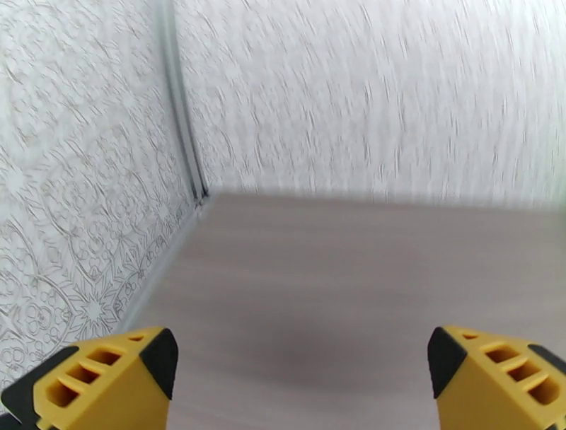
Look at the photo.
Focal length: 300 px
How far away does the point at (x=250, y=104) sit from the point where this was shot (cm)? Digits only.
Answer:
46.8
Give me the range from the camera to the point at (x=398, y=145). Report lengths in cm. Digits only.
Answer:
46.1
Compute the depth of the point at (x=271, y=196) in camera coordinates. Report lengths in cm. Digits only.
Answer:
52.2
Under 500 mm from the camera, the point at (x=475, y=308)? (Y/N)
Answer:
Y
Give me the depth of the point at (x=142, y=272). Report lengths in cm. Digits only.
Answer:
40.0
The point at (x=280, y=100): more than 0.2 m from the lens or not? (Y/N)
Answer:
Y
